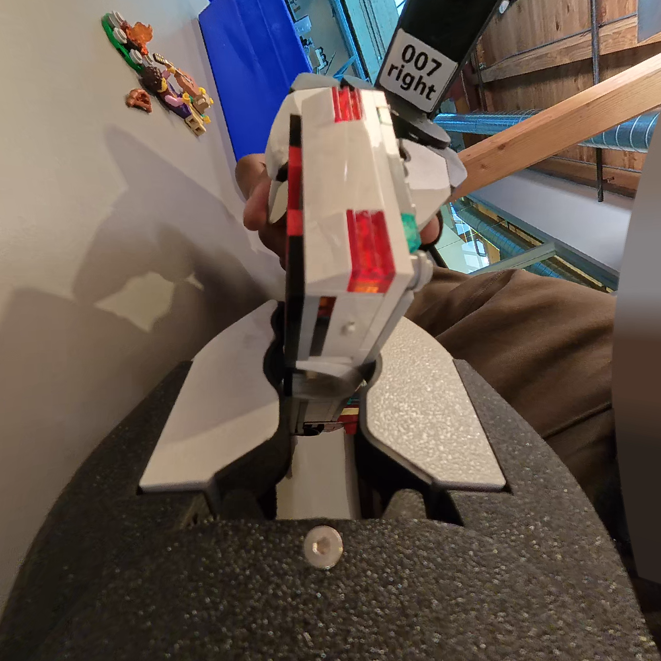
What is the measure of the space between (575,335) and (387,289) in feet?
1.061

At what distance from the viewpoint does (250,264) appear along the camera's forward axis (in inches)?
10.50

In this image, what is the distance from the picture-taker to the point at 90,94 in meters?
0.159

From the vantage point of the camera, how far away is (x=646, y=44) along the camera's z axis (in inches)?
95.04

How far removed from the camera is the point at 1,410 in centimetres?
8.4

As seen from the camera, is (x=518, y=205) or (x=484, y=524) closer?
(x=484, y=524)

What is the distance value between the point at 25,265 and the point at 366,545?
5.02 inches

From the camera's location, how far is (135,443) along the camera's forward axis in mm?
70

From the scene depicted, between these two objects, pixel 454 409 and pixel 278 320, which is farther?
pixel 278 320

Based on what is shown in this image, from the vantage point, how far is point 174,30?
30.4 cm

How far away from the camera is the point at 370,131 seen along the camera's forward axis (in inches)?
2.85

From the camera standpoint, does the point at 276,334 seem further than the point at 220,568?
Yes

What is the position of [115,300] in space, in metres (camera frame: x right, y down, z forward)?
(-0.087, -0.012, 0.129)

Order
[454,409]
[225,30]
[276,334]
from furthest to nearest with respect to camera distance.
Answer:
[225,30]
[276,334]
[454,409]

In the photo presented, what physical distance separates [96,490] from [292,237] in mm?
61

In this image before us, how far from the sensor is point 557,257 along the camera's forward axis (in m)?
3.142

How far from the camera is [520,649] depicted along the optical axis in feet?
0.135

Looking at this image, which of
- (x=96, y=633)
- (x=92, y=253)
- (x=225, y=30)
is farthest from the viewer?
(x=225, y=30)

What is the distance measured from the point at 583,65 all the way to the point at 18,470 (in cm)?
486.5

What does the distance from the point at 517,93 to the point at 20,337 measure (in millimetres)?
5995

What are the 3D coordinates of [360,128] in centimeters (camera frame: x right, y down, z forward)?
(0.7, -4.6, 7.2)

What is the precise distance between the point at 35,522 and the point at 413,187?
0.505 ft

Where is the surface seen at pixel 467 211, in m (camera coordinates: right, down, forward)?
(2.092, -1.828, 4.943)
